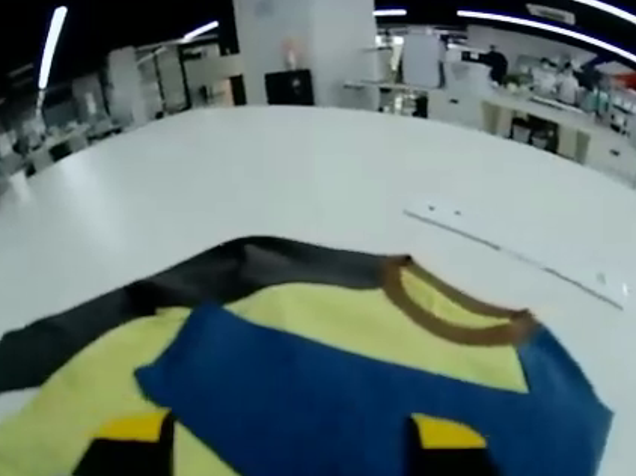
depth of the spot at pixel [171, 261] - 32.2 centimeters
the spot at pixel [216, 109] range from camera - 150.5 centimeters
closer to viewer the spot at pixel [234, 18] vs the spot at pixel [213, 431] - the spot at pixel [213, 431]
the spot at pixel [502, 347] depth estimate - 19.4 centimeters
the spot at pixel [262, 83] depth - 297.3 centimeters
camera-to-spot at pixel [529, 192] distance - 43.5 centimeters
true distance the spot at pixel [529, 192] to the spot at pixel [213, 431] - 53.4 centimeters
